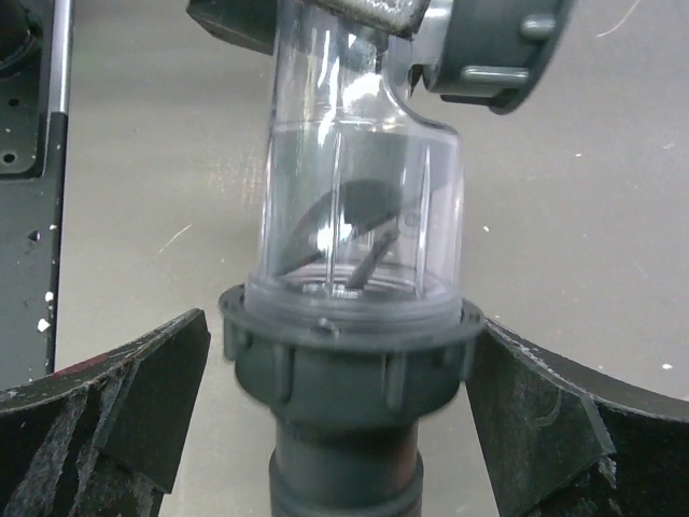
1. Is the camera closer to pixel (152, 172) than to pixel (475, 80)?
no
2. Is the camera closer to pixel (263, 324) than to pixel (266, 33)?
yes
3. Is the camera closer to pixel (464, 145) than to pixel (532, 407)?
no
4. Find the distance between pixel (24, 452) and the camera. Tell me briefly.
Judging by eye, pixel (24, 452) is 6.1 centimetres from the camera.
5. Distance of pixel (152, 172) relative to pixel (475, 80)? Use a full sentence.
In the real scene, pixel (475, 80) and pixel (152, 172) are separated by 25.3 centimetres, point to point.
6. Tell me the distance between pixel (266, 33) and pixel (464, 145). Tell me briefly.
The Euclidean distance from pixel (266, 33) to pixel (464, 145) measures 22.2 centimetres.
7. dist pixel (263, 324) to pixel (532, 407)? Use a full sentence.
Taking depth into account, pixel (263, 324) and pixel (532, 407) are 6.2 centimetres apart.
